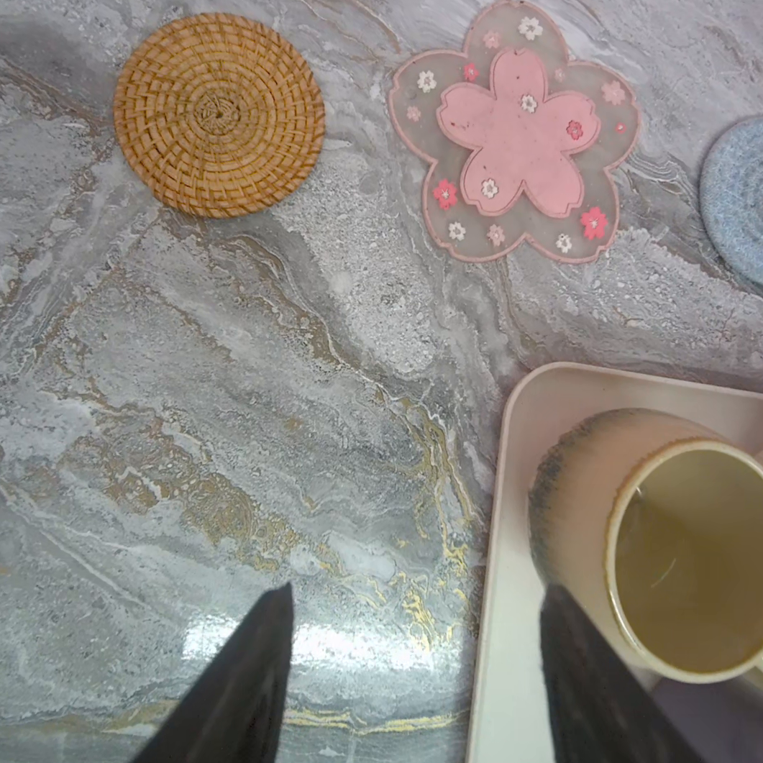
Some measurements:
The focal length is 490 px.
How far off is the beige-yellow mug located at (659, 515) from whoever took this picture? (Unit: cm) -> Approximately 25 cm.
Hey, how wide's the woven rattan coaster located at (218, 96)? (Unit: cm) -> Around 11 cm, I'd say.
